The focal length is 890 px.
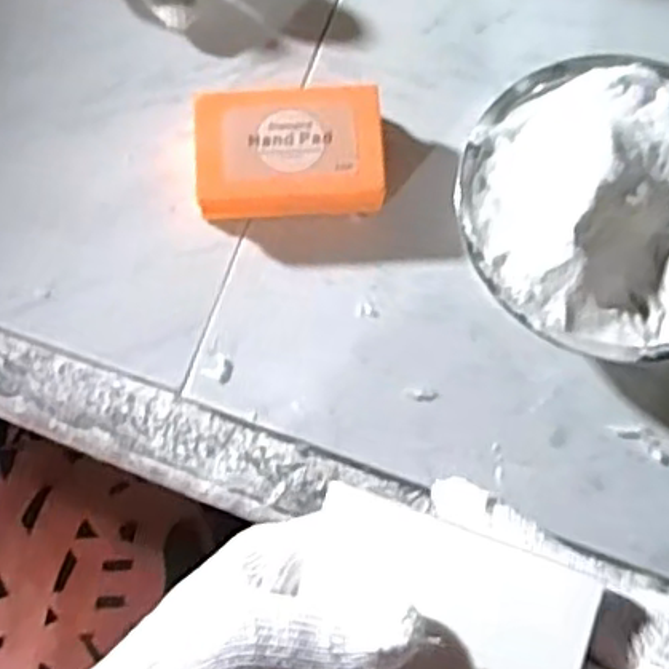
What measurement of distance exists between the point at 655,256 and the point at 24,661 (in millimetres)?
390

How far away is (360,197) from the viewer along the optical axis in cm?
44.0

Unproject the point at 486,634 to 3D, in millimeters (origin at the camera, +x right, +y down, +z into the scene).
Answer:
(52, 103, 316)

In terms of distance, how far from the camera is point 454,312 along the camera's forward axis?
17.80 inches

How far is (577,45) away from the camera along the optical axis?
484 mm

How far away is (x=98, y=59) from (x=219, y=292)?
149 mm

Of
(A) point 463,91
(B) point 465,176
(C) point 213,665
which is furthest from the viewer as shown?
(A) point 463,91

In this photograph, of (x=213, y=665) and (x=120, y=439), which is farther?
(x=120, y=439)

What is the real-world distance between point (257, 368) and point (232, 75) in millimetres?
163

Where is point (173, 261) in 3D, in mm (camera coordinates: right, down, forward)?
(-84, -38, 458)

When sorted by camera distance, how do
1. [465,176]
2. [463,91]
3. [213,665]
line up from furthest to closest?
[463,91], [465,176], [213,665]

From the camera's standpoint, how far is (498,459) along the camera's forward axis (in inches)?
17.33

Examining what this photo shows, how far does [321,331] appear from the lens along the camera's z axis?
1.472ft

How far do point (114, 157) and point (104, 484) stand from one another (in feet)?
0.678

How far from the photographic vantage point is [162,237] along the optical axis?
0.461m

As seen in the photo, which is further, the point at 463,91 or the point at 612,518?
the point at 463,91

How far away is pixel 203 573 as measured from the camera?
34.9cm

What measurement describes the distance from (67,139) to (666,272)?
314 millimetres

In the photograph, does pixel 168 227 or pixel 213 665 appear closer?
pixel 213 665

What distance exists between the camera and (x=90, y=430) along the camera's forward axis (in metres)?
0.453

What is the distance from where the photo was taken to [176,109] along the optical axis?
1.565ft

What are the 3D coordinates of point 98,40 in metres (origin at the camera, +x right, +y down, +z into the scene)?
(-0.130, -0.162, 0.481)

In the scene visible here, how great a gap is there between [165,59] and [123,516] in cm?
27.1
